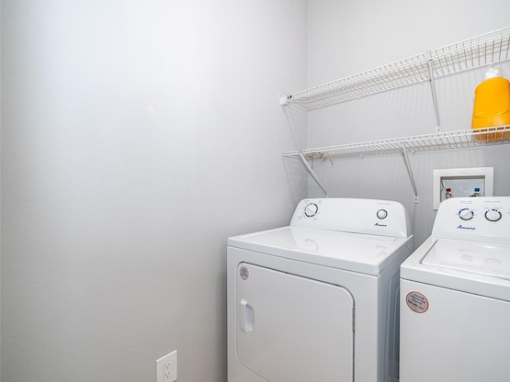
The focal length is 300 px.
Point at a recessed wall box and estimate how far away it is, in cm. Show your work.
Pixel: (461, 183)
Endpoints: (433, 187), (493, 178)
Size in the image = √((493 − 433)² + (187 − 178)²) = 61 px
Actual size ≈ 26.3 cm
Depth = focal length × actual size / size in the image = 300 × 26.3 / 61 = 129.3 cm
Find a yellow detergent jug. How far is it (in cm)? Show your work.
Pixel: (493, 106)
Endpoints: (489, 140), (496, 68)
Size in the image = √((496 − 489)² + (140 − 68)²) = 72 px
Actual size ≈ 27.0 cm
Depth = focal length × actual size / size in the image = 300 × 27.0 / 72 = 112.5 cm
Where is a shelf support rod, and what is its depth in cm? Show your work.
Pixel: (434, 93)
Endpoints: (428, 51), (438, 131)
Size in the image = √((438 − 428)² + (131 − 51)²) = 81 px
Actual size ≈ 33.8 cm
Depth = focal length × actual size / size in the image = 300 × 33.8 / 81 = 125.2 cm
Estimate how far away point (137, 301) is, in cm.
103.1
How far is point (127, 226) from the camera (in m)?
1.00
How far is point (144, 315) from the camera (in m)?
1.05
